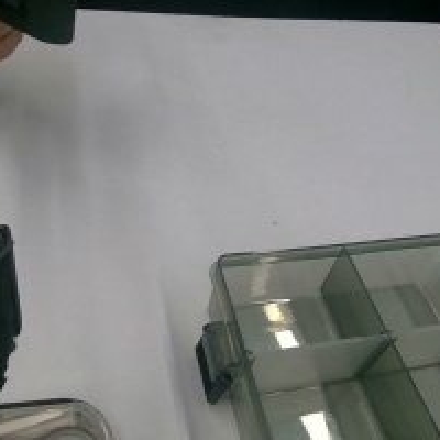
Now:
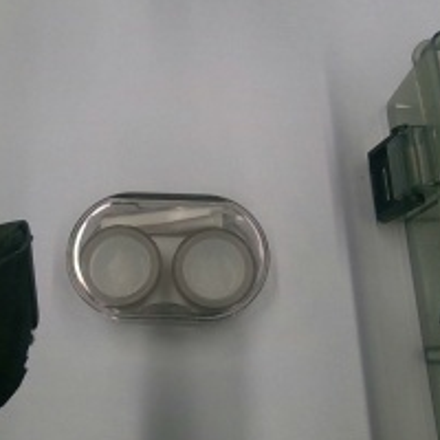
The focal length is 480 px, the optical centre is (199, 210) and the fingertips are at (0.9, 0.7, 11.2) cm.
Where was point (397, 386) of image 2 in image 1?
out of view
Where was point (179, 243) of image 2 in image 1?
out of view
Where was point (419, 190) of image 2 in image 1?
[226, 371]
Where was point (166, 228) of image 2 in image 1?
[23, 434]
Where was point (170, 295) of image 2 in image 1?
out of view
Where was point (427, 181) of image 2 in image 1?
[230, 363]
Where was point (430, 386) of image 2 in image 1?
out of view
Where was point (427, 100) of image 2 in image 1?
[224, 303]
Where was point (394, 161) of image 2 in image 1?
[207, 351]
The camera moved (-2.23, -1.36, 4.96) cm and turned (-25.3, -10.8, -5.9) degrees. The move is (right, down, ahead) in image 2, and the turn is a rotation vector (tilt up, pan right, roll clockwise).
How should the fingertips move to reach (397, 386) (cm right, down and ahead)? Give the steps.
Match in image 1: out of view, so can't triangulate
Estimated depth ≈ 15.9 cm
Right of the camera = (x − centre x) × depth / focal length = (397 − 199) × 15.9 / 480 = 6.6 cm
Down from the camera = (y − centre y) × depth / focal length = (386 − 210) × 15.9 / 480 = 5.8 cm
From the fingertips = (right, down, depth) − fingertips = (6.6, 5.8, 15.9) − (0.9, 0.7, 11.2) = (5.7, 5.1, 4.7) cm
Would the fingertips close on that exact spot? no
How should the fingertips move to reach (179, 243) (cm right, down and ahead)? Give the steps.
Match in image 1: out of view, so can't triangulate
Estimated depth ≈ 15.4 cm
Right of the camera = (x − centre x) × depth / focal length = (179 − 199) × 15.4 / 480 = -0.6 cm
Down from the camera = (y − centre y) × depth / focal length = (243 − 210) × 15.4 / 480 = 1.1 cm
From the fingertips = (right, down, depth) − fingertips = (-0.6, 1.1, 15.4) − (0.9, 0.7, 11.2) = (-1.5, 0.4, 4.2) cm
Would the fingertips close on that exact spot? no
